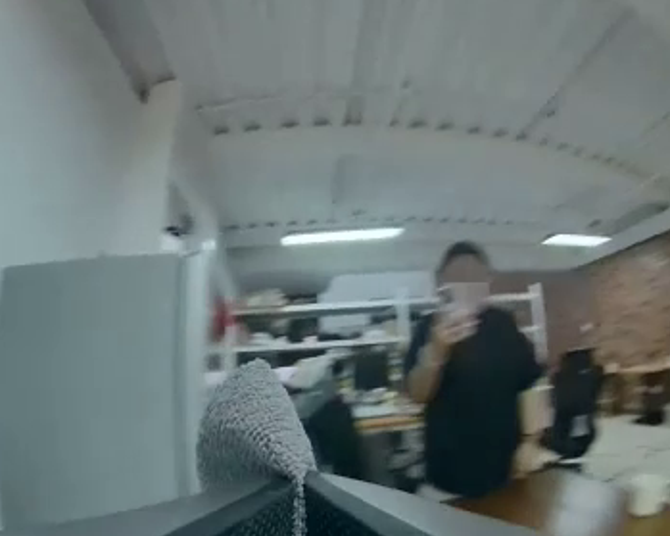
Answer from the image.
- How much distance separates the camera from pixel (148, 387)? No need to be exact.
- 20 inches
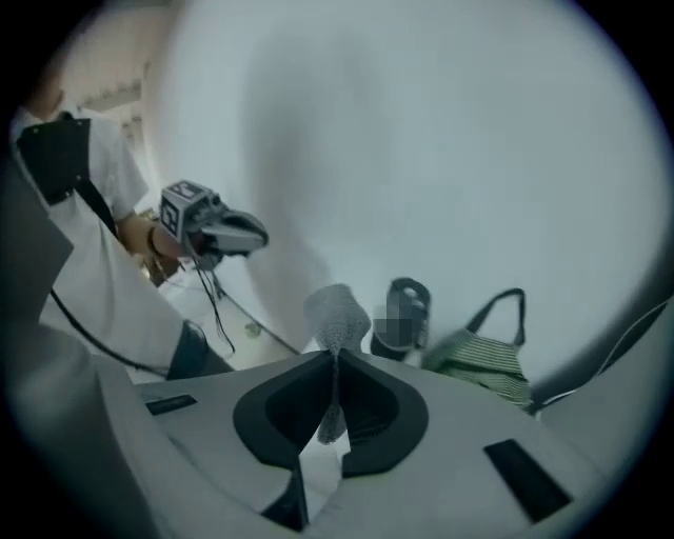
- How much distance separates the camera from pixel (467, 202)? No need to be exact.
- 8 inches
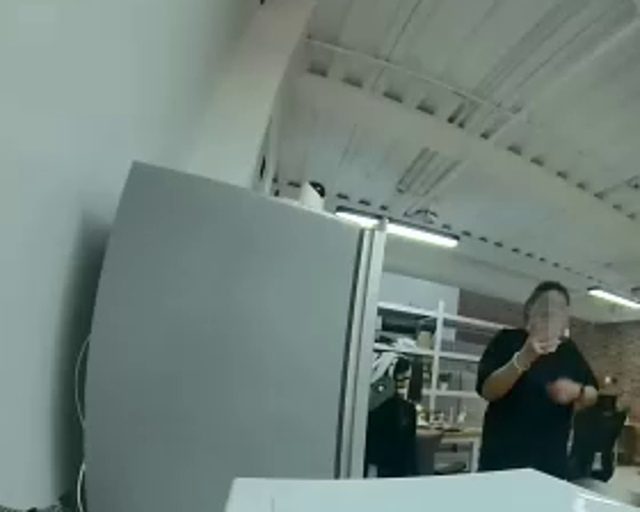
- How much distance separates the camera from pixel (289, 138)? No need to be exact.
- 123 inches
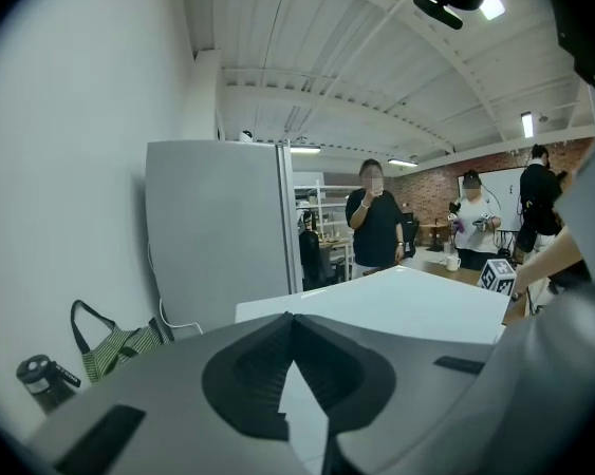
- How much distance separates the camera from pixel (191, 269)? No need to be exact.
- 20 inches
